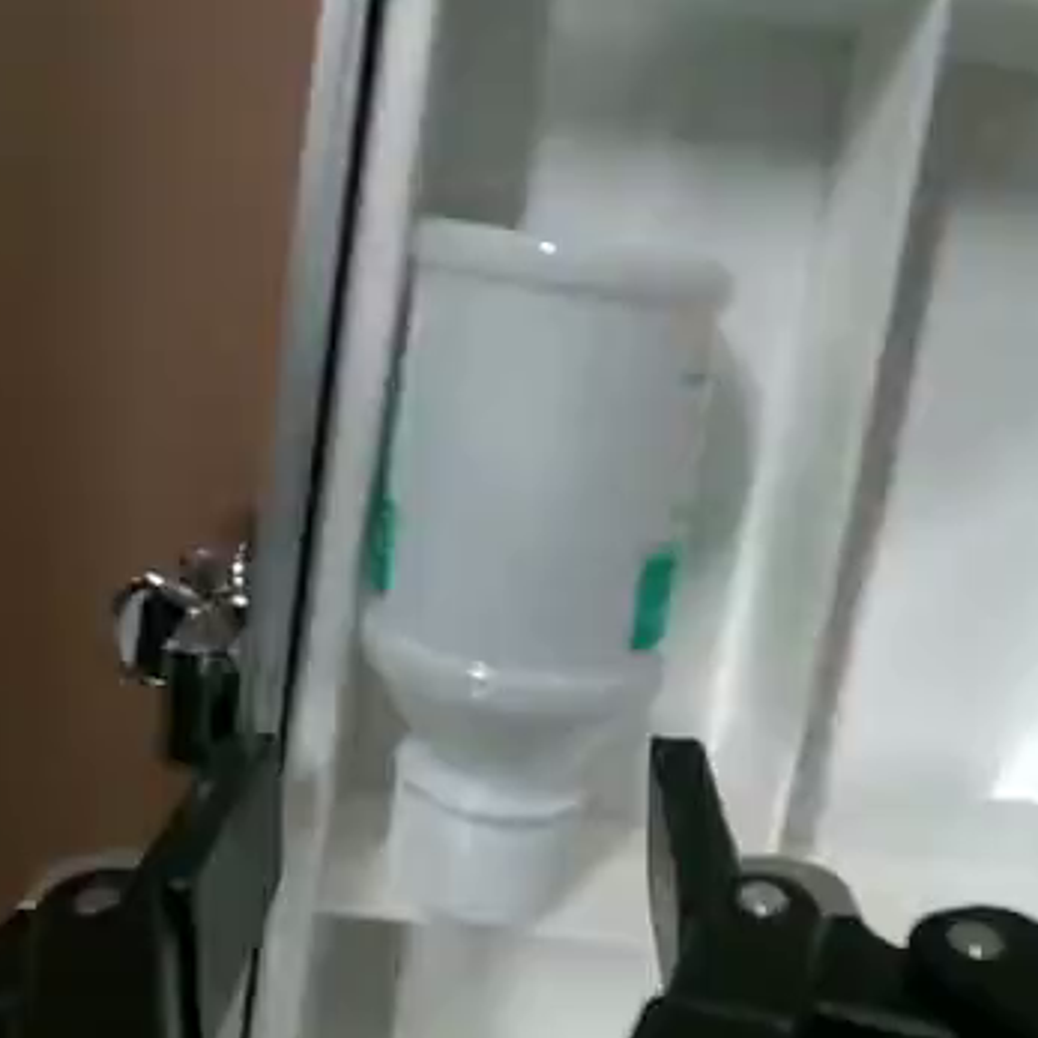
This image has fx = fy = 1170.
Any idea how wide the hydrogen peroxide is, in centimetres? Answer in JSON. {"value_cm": 4.2}
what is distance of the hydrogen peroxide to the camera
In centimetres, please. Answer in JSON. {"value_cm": 15.1}
